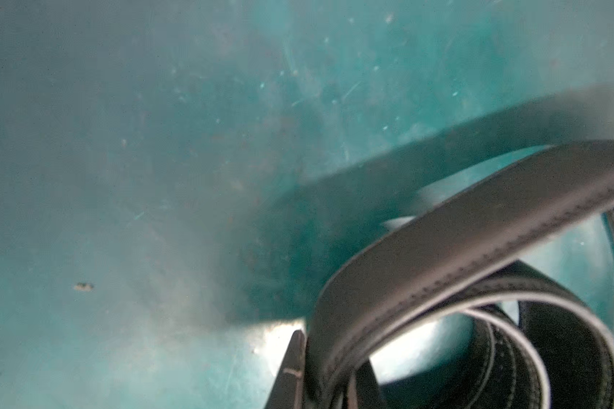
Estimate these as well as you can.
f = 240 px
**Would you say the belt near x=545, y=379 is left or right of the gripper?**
right

